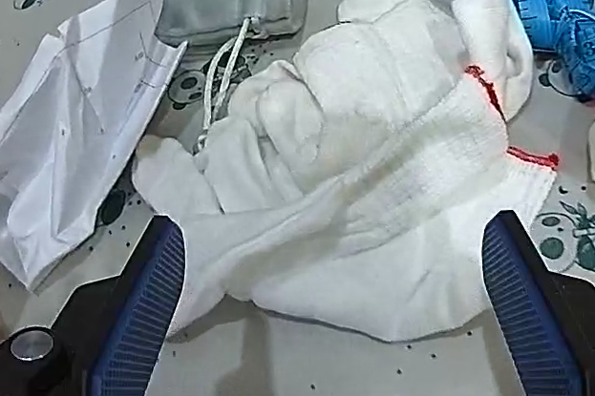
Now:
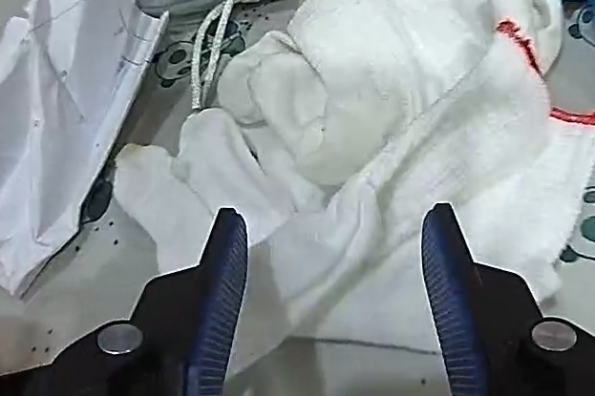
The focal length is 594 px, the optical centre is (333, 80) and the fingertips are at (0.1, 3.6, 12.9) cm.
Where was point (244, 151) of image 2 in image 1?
[256, 158]
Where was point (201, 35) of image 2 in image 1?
[213, 65]
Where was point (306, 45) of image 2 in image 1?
[307, 75]
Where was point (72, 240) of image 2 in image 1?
[87, 240]
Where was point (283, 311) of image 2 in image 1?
[272, 305]
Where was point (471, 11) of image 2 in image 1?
[451, 57]
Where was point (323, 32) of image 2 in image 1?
[323, 66]
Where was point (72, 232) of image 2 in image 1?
[87, 233]
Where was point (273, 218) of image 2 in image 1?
[270, 219]
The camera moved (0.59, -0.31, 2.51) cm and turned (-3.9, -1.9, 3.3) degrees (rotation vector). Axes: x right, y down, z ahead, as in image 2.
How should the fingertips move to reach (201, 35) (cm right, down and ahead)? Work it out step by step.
In image 1: (213, 65)
Lens distortion: small
Without the rotation = (213, 65) rotated by (3.9, 1.9, -3.3) degrees = (231, 31)
Parallax in x = 231 - 201 = 30 px
Pixels from centre = 231 - 333 = -102 px
Depth = (focal length * move right - pixels from centre * move ahead) / parallax = (594 * 0.59 - (-102) * 2.51) / 30 = (350.46 - (-256.02)) / 30 = 606.48 / 30 = 20.2 cm
Right of the camera = (x - centre x) * depth / focal length = (201 - 333) * 20.2 / 594 = -4.5 cm
Down from the camera = (y - centre y) * depth / focal length = (35 - 80) * 20.2 / 594 = -1.5 cm
From the fingertips = (right, down, depth) - fingertips = (-4.5, -1.5, 20.2) - (0.1, 3.6, 12.9) = (-4.6, -5.1, 7.3) cm
If I closed now, would that point be between the fingertips? no
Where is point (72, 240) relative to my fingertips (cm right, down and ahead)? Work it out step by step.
In image 1: (87, 240)
Lens distortion: large, but it mostly cancels out here
Without the rotation = (87, 240) rotated by (3.9, 1.9, -3.3) degrees = (122, 208)
Parallax in x = 122 - 72 = 50 px
Pixels from centre = 122 - 333 = -211 px
Depth = (focal length * move right - pixels from centre * move ahead) / parallax = (594 * 0.59 - (-211) * 2.51) / 50 = (350.46 - (-529.61)) / 50 = 880.07 / 50 = 17.6 cm
Right of the camera ≈ -8.6 cm
Down from the camera ≈ 5.3 cm
From the fingertips = (right, down, depth) - fingertips = (-8.6, 5.3, 17.6) - (0.1, 3.6, 12.9) = (-8.7, 1.7, 4.7) cm
If I closed now, would that point be between the fingertips? no
